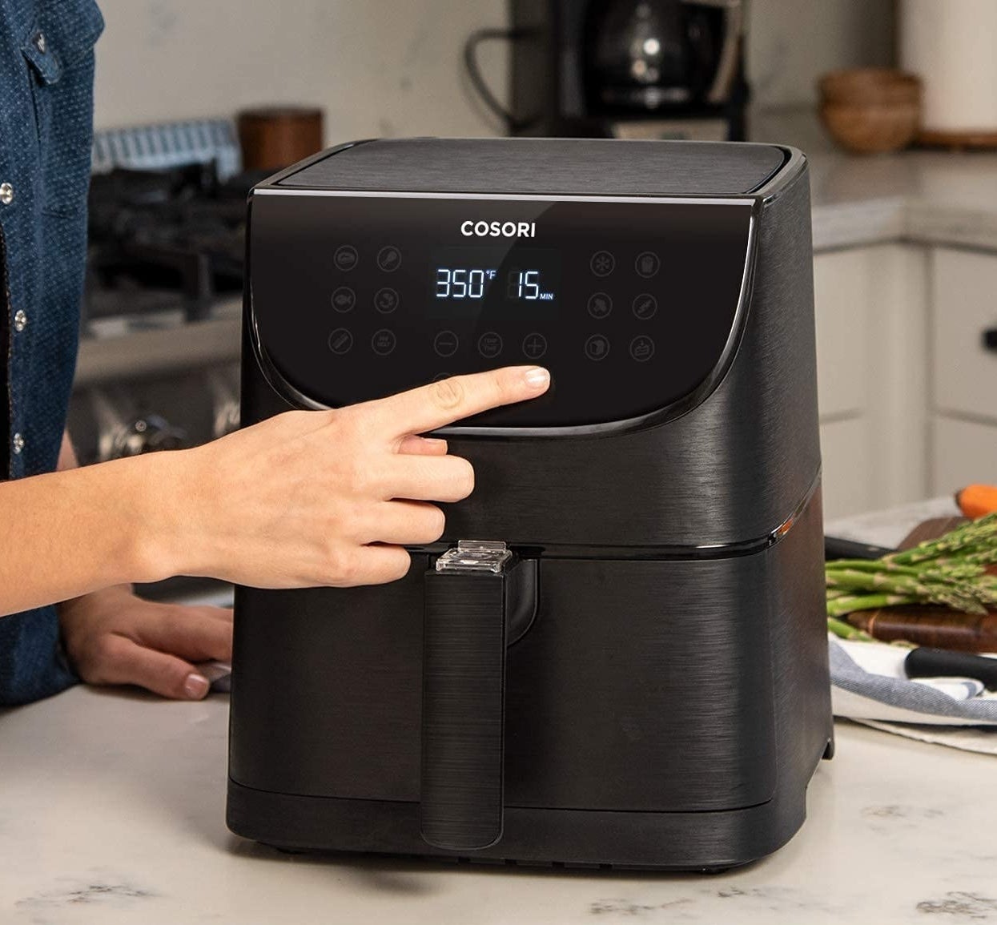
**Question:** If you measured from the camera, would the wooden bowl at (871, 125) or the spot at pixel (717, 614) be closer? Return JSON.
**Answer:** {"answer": "spot at pixel (717, 614)"}

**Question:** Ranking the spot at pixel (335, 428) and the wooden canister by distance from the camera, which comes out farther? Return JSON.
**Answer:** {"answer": "wooden canister"}

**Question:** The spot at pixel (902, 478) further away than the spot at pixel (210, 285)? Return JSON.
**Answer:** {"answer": true}

